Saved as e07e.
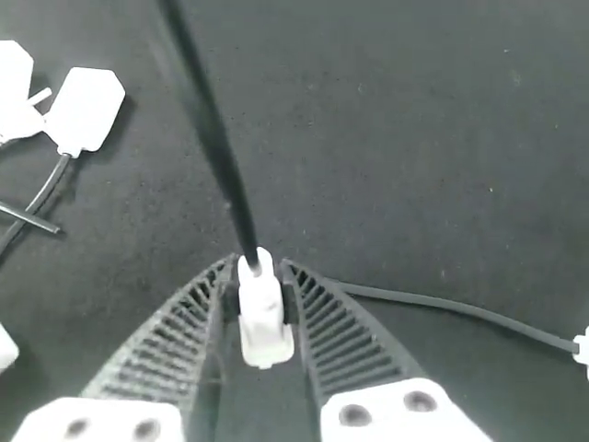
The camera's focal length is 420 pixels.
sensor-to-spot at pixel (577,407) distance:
18.5 cm
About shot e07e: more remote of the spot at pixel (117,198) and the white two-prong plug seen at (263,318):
The spot at pixel (117,198)
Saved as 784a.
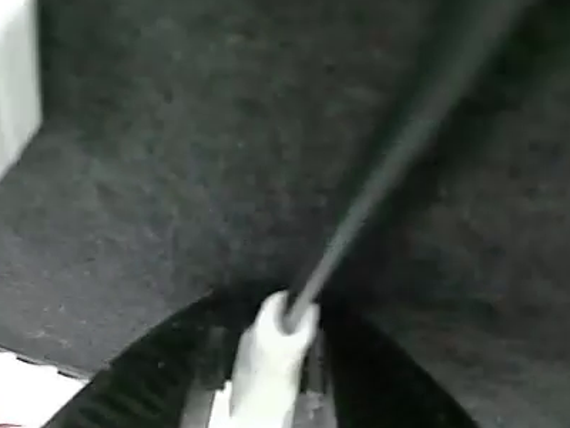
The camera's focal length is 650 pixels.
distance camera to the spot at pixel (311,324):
11.7 cm
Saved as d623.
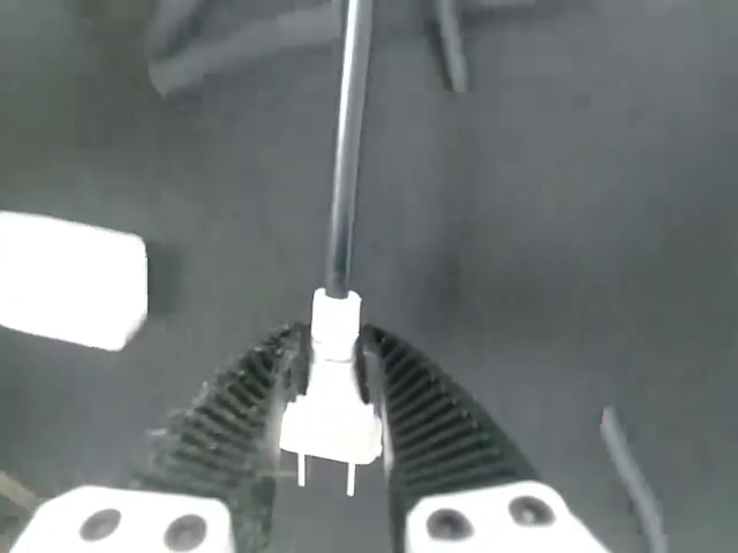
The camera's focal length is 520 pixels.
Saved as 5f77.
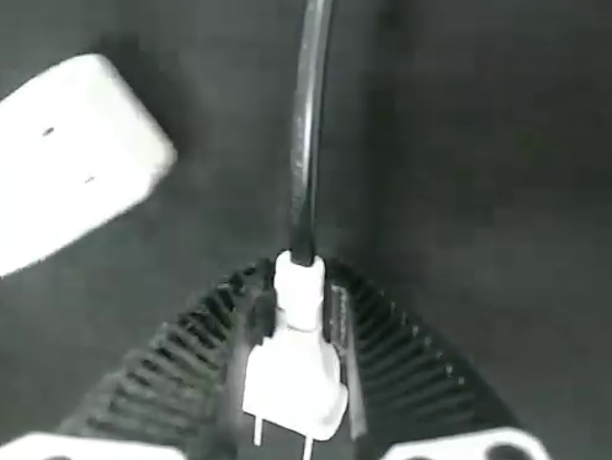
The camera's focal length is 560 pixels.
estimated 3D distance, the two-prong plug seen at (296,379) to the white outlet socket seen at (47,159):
7.2 cm
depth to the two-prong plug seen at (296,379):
13.0 cm
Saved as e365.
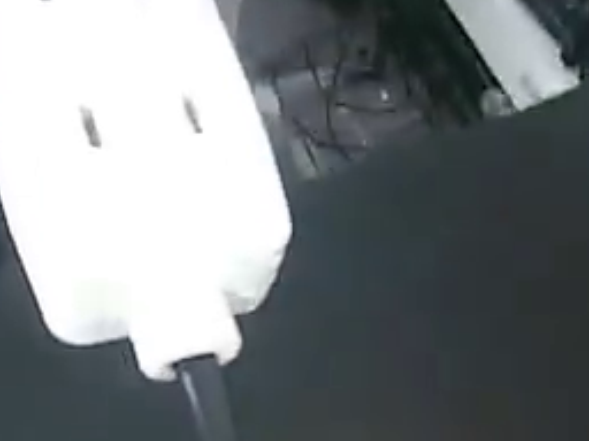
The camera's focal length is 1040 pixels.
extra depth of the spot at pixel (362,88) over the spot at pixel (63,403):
121.4 cm
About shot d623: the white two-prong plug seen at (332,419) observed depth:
12.5 cm
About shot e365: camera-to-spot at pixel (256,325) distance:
44.8 cm
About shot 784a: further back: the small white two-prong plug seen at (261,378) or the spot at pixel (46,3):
The small white two-prong plug seen at (261,378)
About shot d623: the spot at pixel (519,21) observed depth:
13.2 cm
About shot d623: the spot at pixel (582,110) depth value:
14.3 cm
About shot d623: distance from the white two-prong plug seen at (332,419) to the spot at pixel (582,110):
10.5 cm
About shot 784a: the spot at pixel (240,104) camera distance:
8.8 cm
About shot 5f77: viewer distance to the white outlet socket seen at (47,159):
12.0 cm
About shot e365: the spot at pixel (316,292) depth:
45.5 cm
